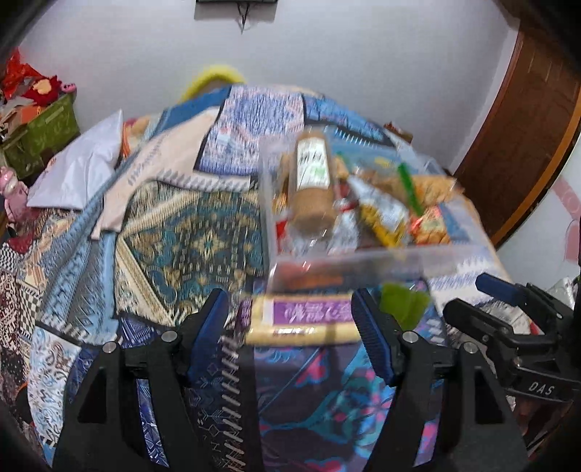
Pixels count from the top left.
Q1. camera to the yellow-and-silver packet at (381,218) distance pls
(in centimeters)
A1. 15.8

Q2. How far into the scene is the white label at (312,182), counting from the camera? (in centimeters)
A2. 17.0

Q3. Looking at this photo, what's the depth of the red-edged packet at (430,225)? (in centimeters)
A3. 22.9

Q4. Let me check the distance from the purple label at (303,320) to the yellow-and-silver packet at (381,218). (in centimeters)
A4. 9.6

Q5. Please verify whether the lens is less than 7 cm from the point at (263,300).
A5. no

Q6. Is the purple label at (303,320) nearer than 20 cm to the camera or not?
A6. yes

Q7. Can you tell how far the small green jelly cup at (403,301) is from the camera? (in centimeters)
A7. 16.7

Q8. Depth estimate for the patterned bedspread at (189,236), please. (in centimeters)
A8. 22.6

